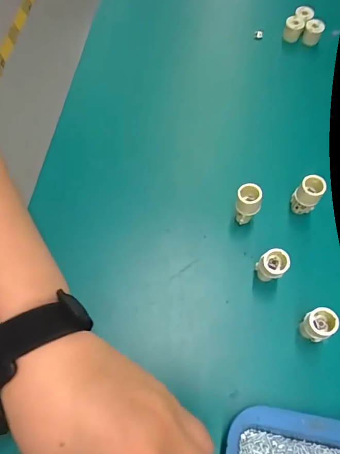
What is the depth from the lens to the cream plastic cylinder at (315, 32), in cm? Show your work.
Opposite edges: (319, 19), (305, 45)
Real span across the line of sight ≈ 3.3 cm
Apparent span = √((319 − 305)² + (45 − 19)²) = 30 px
Focal length ≈ 360 px
Distance from the camera = focal length × real span ÷ apparent span = 360 × 3.3 ÷ 30 = 39.6 cm
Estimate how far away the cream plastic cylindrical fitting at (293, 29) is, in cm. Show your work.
Opposite edges: (297, 16), (290, 43)
Real span across the line of sight ≈ 3.2 cm
Apparent span = √((297 − 290)² + (43 − 16)²) = 28 px
Distance from the camera = focal length × real span ÷ apparent span = 360 × 3.2 ÷ 28 = 41.1 cm
